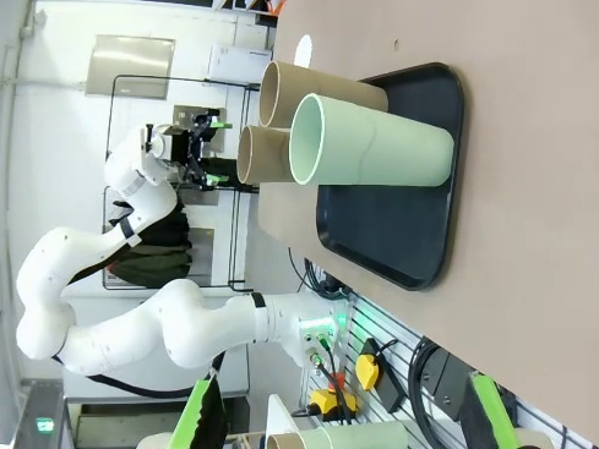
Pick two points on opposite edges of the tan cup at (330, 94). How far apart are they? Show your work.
Real size ≈ 16.7 cm
Endpoints: (260, 94), (385, 94)
Size in the image = 385 - 260 = 125 px
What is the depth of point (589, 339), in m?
0.306
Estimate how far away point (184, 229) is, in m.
4.022
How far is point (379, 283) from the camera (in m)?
0.595
